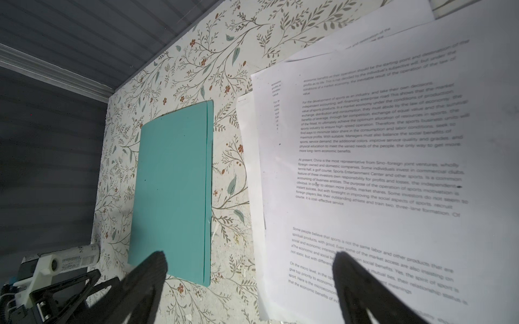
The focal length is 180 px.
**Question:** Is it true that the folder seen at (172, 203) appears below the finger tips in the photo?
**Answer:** no

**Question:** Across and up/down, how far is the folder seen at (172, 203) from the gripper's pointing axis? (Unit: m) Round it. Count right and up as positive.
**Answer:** -0.16, -0.16

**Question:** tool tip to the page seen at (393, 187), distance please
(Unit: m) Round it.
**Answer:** 0.17

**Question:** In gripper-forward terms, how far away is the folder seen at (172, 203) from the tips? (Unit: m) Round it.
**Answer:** 0.24

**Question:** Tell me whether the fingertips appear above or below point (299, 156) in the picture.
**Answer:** below

